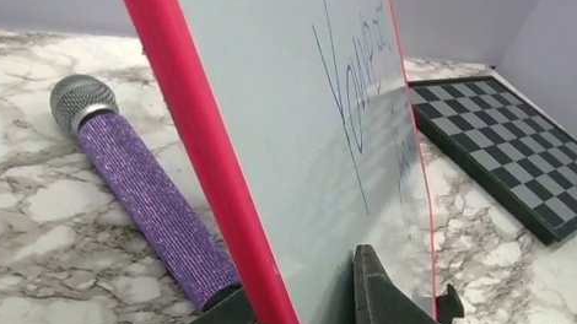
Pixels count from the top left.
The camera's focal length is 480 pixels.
> If you push the purple glittery microphone seen at (84, 103) sideways from its right side, as seen from the camera, does it move toward the gripper or away from the gripper?
away from the gripper
> If the robot turned its wrist camera as little as possible so that the purple glittery microphone seen at (84, 103) ended up dead centre, would it turn left or right?
left
